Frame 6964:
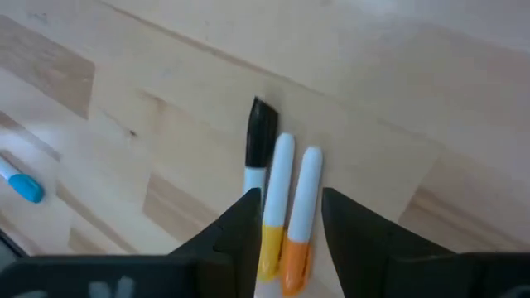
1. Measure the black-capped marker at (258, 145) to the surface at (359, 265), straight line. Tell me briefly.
Just about 3.4 inches.
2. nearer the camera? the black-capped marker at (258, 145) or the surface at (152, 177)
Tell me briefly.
Should be the black-capped marker at (258, 145).
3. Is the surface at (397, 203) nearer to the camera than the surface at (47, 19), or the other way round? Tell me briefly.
The surface at (397, 203).
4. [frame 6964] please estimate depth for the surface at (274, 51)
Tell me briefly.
5.6 inches, roughly.
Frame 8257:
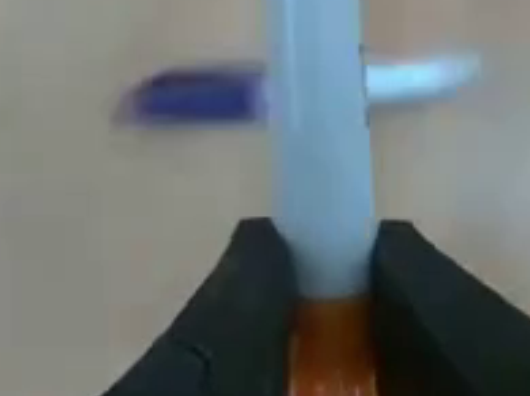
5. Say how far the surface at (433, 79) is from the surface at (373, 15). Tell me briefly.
roughly 0.9 inches
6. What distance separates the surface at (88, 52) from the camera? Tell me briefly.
Somewhere near 9.4 inches.
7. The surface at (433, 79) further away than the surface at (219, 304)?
yes
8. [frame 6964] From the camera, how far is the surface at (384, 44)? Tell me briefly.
Maybe 4.8 inches.
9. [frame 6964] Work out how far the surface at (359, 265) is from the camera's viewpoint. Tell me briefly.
Around 2.9 inches.
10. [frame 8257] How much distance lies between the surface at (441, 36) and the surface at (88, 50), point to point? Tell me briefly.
It's about 3.8 inches.
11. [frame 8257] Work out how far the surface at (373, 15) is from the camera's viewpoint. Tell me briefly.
Its depth is about 9.2 inches.
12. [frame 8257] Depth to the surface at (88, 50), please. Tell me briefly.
Depth: 9.4 inches.
